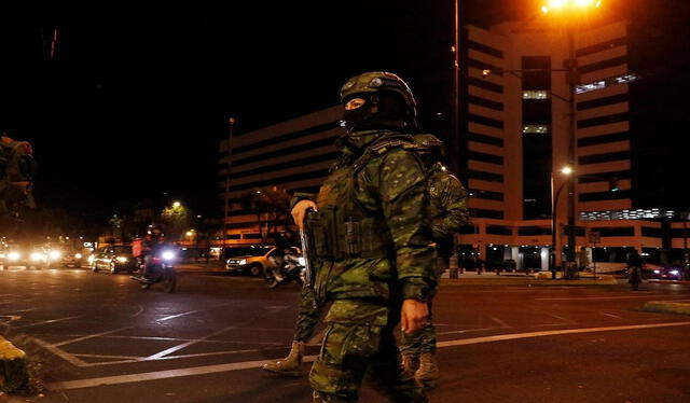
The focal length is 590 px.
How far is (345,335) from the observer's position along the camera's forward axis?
8.21 ft

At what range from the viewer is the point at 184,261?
65938mm

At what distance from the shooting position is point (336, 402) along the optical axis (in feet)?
8.00

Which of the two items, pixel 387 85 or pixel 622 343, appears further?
pixel 622 343

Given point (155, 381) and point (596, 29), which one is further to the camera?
point (596, 29)

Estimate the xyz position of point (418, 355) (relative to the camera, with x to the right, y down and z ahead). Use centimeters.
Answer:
(61, 126, 481)

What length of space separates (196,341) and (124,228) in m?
50.3

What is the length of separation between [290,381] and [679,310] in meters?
8.80

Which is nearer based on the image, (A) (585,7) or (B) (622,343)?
(B) (622,343)

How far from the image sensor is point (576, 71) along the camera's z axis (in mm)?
21703

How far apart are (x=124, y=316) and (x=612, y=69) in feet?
262

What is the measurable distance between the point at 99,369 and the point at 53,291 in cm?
977

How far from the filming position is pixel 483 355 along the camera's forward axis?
239 inches

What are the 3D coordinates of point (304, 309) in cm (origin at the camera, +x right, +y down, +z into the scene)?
(-35, 94, 508)

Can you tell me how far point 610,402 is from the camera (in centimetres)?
433

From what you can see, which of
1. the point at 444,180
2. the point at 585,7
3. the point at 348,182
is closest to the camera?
the point at 348,182

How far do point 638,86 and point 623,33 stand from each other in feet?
23.5

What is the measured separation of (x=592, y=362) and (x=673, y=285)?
26982 mm

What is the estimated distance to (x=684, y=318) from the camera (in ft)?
33.2

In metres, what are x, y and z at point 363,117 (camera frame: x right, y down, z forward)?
(0.09, -0.40, 2.84)

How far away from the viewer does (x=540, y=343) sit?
684 cm

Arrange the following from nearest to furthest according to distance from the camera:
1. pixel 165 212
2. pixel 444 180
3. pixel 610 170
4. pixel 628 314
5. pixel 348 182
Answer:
pixel 348 182
pixel 444 180
pixel 628 314
pixel 165 212
pixel 610 170

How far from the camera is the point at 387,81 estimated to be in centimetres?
283
